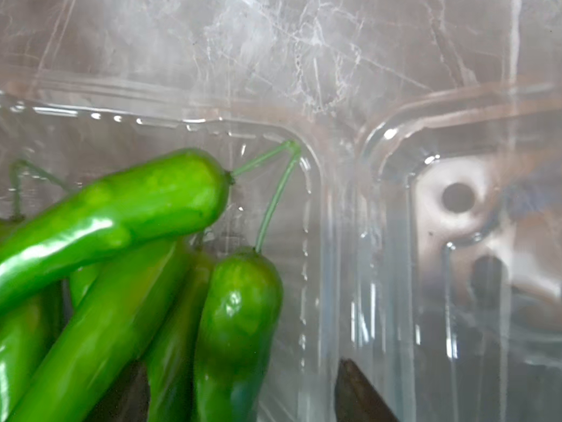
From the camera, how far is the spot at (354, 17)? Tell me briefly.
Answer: Depth: 17 cm.
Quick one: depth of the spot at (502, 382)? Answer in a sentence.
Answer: It's 16 cm away.
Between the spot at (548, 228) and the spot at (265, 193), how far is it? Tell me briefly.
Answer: Estimated: 12 cm.
